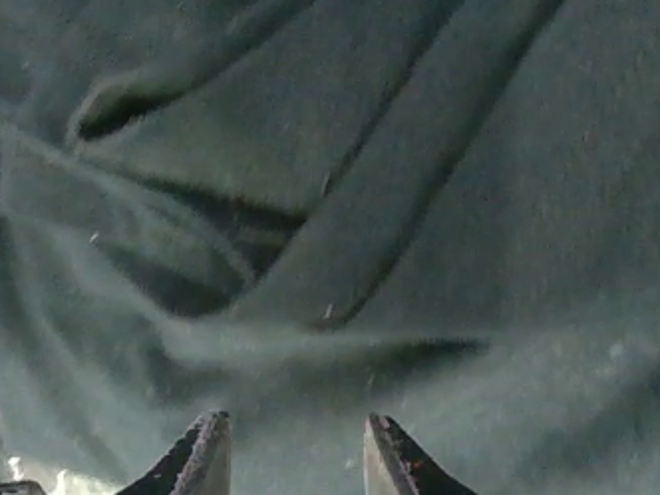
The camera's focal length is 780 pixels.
Q1. Now determine: the point at (653, 201) or the point at (629, 460), which is farther from the camera?
(1) the point at (629, 460) (2) the point at (653, 201)
A1. 1

Q2. Is the point at (633, 432) nearer the camera than the point at (659, 18), or is it the reverse?
(1) the point at (633, 432) (2) the point at (659, 18)
A2. 2

Q3. Depth of the point at (645, 378) from the viewer?
(1) 0.15 m (2) 0.24 m
A3. 1

Q4. How far from the camera would you say the point at (227, 10) is?
(1) 0.10 m (2) 0.14 m
A4. 2

Q5. I need the actual distance from the point at (629, 460) to the point at (653, 201), not the on-screen one.
(1) 0.09 m (2) 0.06 m
A5. 2

Q6. Depth estimate for the point at (80, 18), please.
(1) 0.14 m (2) 0.61 m (3) 0.30 m (4) 0.07 m
A6. 1

